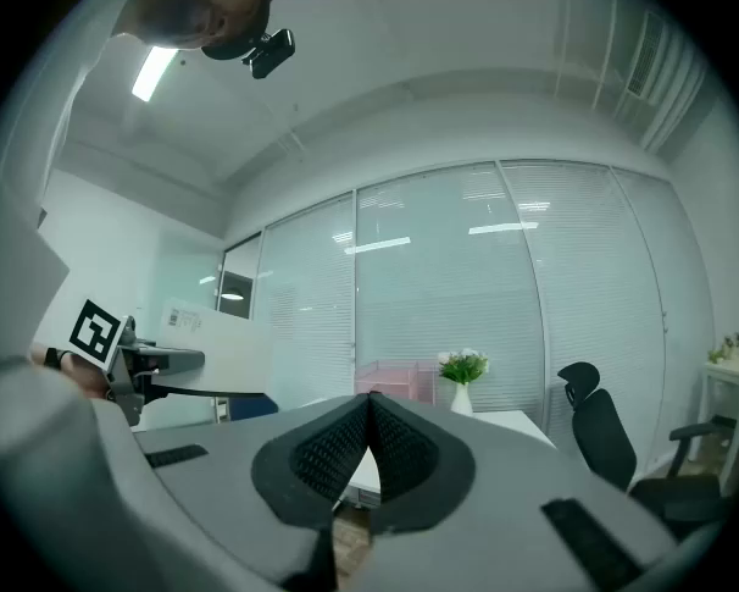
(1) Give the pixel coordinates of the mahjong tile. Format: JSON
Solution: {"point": null}
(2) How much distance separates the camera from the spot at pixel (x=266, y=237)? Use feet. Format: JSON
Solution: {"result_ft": 6.0}
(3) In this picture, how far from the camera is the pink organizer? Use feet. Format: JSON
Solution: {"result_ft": 2.8}
